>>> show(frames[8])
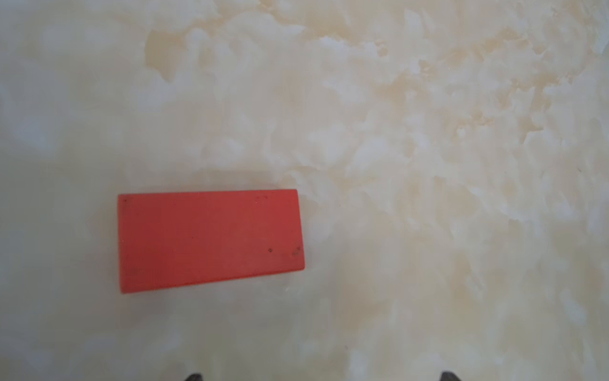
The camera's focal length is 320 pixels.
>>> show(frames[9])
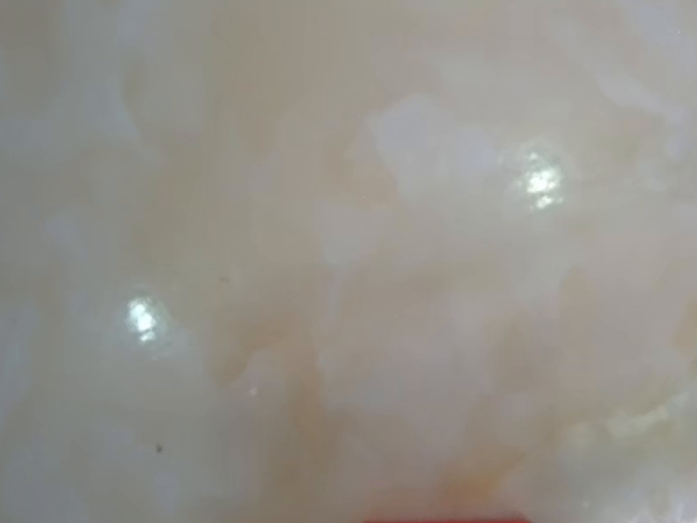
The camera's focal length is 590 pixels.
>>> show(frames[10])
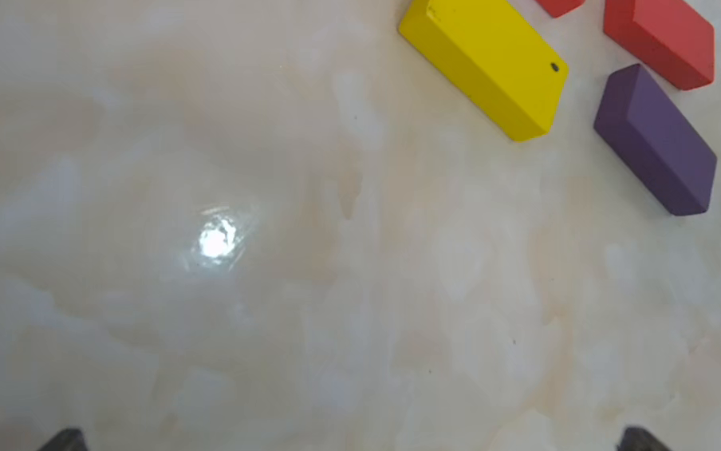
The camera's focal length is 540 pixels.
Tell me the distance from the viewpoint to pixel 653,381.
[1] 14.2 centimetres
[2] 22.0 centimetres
2

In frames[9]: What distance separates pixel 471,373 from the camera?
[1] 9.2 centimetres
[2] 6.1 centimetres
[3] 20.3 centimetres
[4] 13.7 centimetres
1

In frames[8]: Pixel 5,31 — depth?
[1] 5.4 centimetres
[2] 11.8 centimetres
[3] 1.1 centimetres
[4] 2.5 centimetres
2

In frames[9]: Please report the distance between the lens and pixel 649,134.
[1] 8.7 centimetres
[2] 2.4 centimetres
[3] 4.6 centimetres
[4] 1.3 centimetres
1

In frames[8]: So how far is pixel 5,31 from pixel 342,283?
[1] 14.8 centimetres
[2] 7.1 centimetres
1

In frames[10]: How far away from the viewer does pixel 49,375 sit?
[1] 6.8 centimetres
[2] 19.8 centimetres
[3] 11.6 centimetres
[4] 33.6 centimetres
3

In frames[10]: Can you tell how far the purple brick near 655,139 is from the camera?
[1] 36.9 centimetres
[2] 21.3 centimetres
2

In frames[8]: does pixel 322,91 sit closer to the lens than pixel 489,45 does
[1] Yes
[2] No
1

